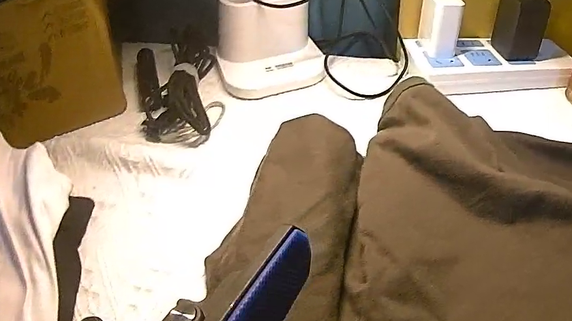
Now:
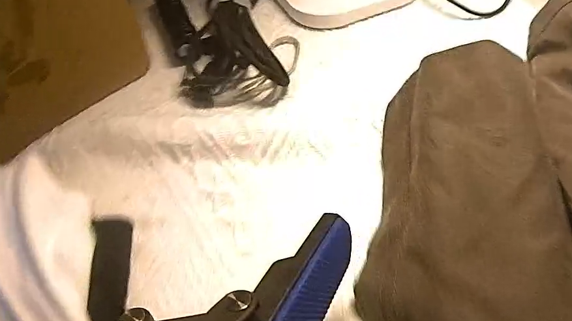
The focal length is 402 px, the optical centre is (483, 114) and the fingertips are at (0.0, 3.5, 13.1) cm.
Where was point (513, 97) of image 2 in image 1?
[322, 154]
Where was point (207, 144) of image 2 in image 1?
[148, 164]
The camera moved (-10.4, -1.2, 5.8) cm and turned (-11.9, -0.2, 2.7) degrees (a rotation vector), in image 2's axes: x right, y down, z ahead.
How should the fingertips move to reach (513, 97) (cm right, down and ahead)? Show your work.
In image 1: (322, 154)
Lens distortion: small
With the camera's turn undone = (322, 154) rotated by (11.9, 0.2, -2.7) degrees = (324, 78)
Disparity in x = 324 - 513 = -189 px
Pixels from centre = 324 - 483 = -159 px
Depth = (focal length · move right - pixels from centre · move ahead) / disparity = (402 · (-10.4) - (-159) · 5.8) / (-189) = (-4180.8 - (-922.2)) / (-189) = -3258.6 / (-189) = 17.2 cm
Right of the camera = (x - centre x) · depth / focal length = (513 - 483) · 17.2 / 402 = 1.3 cm
Down from the camera = (y - centre y) · depth / focal length = (97 - 114) · 17.2 / 402 = -0.7 cm
From the fingertips = (right, down, depth) - fingertips = (1.3, -0.7, 17.2) - (0.0, 3.5, 13.1) = (1.3, -4.2, 4.1) cm
Is that point where the fingertips would close? no
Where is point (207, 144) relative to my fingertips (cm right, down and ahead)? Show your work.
In image 1: (148, 164)
Lens distortion: too large to triangulate
Depth by eye ≈ 15.4 cm
Right of the camera ≈ -12.8 cm
Down from the camera ≈ 1.4 cm
From the fingertips = (right, down, depth) - fingertips = (-12.8, 1.4, 15.4) - (0.0, 3.5, 13.1) = (-12.8, -2.1, 2.3) cm
Is that point where the fingertips would close? no
